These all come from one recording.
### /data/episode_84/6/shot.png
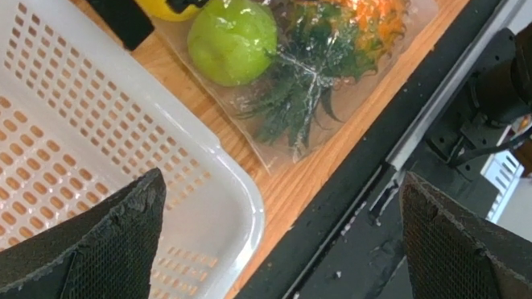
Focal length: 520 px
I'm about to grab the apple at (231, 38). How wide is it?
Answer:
2.7 inches
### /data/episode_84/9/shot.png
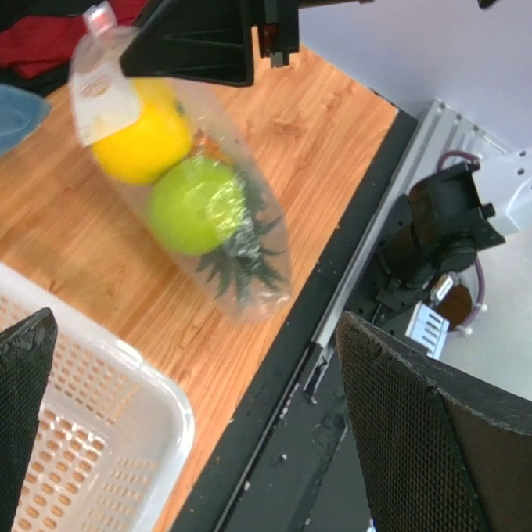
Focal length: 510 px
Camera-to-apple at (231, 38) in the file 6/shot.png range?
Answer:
16.0 inches
